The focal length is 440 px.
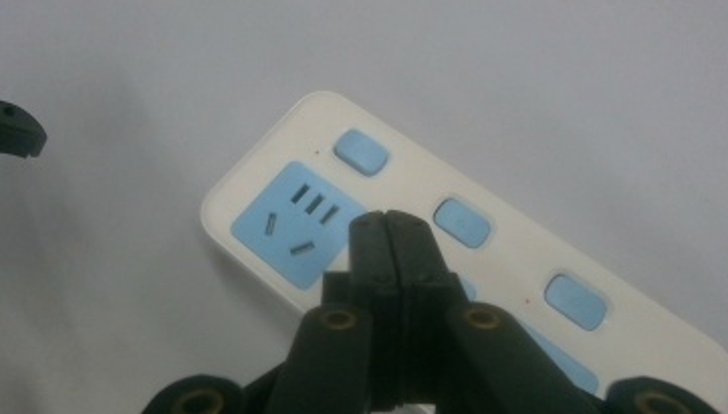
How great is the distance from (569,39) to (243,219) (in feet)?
0.581

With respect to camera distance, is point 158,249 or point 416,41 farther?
point 416,41

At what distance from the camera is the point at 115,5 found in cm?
21.5

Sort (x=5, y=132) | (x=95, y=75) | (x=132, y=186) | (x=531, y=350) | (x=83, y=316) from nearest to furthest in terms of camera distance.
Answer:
1. (x=531, y=350)
2. (x=5, y=132)
3. (x=83, y=316)
4. (x=132, y=186)
5. (x=95, y=75)

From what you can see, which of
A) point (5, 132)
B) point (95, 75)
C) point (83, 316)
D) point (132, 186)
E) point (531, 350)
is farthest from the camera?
point (95, 75)

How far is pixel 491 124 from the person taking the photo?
0.644 ft

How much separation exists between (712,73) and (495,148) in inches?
4.42

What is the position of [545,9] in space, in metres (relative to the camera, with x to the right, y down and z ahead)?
(0.090, -0.098, 0.222)

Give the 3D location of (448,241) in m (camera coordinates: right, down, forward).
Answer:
(0.027, 0.011, 0.144)

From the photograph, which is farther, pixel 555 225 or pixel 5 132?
pixel 555 225

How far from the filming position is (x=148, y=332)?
15.8 centimetres

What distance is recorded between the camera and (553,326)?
13.4 centimetres

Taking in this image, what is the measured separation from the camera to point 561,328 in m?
0.134

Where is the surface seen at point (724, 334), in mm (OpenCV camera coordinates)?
(133, 47, 165)

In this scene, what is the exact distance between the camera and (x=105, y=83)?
19.8 centimetres

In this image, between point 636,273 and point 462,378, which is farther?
point 636,273

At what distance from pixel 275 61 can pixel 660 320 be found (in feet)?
0.595

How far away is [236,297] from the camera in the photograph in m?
0.163

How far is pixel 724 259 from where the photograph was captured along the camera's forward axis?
176 mm

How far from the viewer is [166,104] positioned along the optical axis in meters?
0.195

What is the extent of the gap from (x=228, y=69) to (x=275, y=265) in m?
0.110

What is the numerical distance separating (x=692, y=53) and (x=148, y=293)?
265 millimetres

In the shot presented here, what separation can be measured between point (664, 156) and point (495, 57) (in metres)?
0.085
